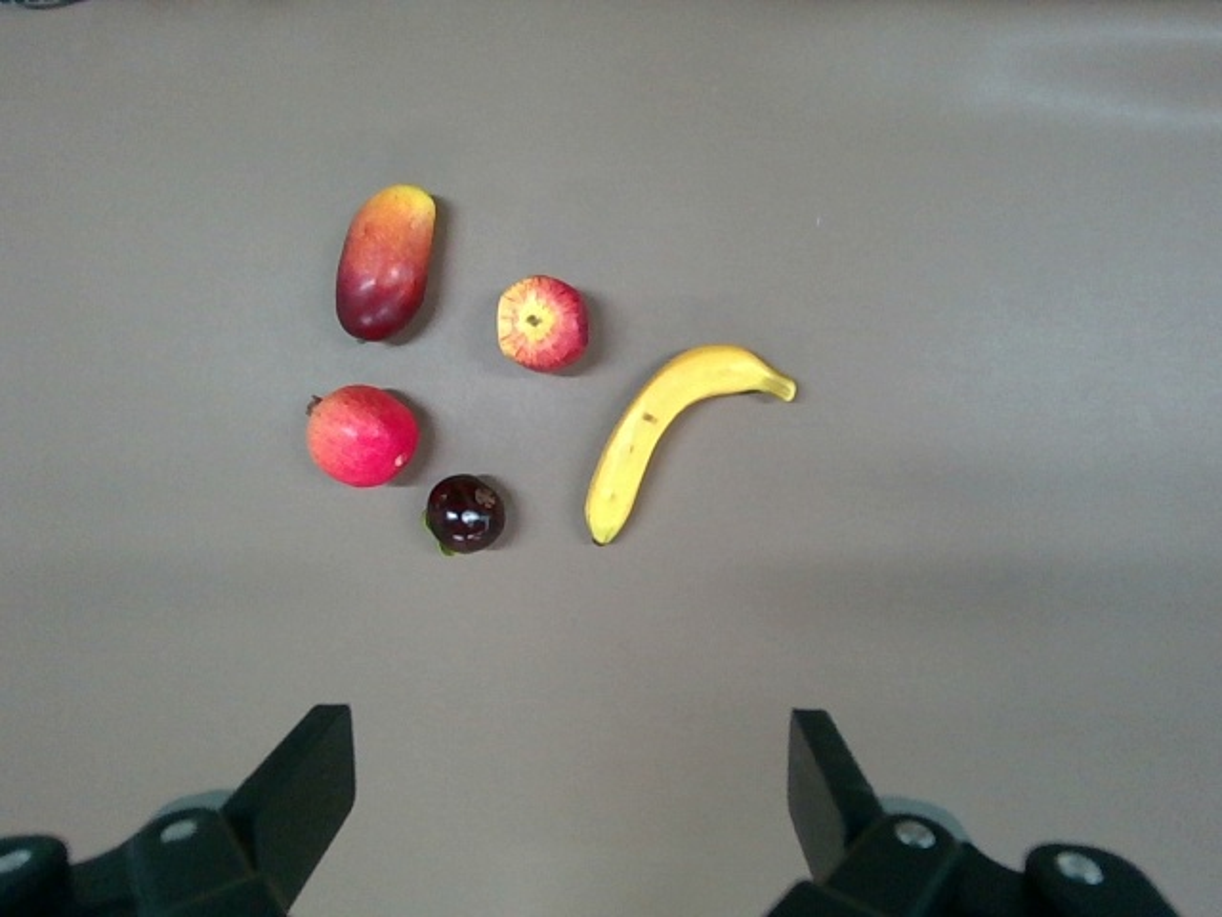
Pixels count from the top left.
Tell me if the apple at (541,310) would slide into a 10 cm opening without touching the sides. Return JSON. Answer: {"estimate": true}
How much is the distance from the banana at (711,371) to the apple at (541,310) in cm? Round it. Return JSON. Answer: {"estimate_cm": 13}
